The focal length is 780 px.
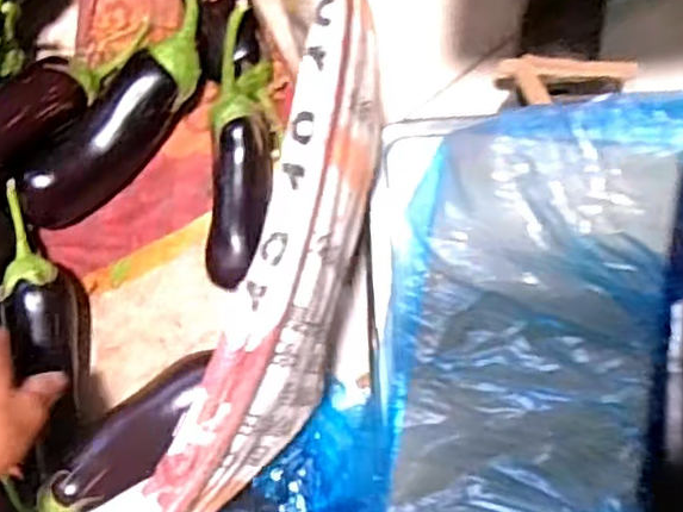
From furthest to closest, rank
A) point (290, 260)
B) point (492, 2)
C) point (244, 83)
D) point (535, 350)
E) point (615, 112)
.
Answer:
point (492, 2)
point (244, 83)
point (290, 260)
point (535, 350)
point (615, 112)

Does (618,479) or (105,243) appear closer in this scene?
(618,479)

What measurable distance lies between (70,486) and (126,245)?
199 mm

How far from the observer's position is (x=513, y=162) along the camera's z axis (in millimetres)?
318

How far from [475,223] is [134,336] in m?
0.355

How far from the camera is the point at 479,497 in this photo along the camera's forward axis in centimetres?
31.9

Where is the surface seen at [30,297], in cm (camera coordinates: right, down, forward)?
(-23.0, 3.1, 54.8)

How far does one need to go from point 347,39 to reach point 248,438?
20.8 centimetres

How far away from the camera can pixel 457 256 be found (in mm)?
336

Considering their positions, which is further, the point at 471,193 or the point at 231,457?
the point at 231,457

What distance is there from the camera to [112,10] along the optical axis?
0.641m

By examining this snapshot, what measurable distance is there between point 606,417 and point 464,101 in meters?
0.392

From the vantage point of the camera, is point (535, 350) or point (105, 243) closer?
point (535, 350)

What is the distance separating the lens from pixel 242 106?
1.966 ft

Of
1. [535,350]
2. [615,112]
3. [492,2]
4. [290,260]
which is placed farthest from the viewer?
[492,2]

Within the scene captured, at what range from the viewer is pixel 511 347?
0.334 meters

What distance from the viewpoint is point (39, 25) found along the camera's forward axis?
2.049 feet

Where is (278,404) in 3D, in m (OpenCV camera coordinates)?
(-0.035, 0.078, 0.415)

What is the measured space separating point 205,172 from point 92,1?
0.179 m

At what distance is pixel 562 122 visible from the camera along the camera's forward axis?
0.309 m

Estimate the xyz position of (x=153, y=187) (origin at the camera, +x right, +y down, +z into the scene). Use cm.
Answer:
(-15.5, -5.6, 62.4)

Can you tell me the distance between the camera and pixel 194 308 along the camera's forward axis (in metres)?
0.614
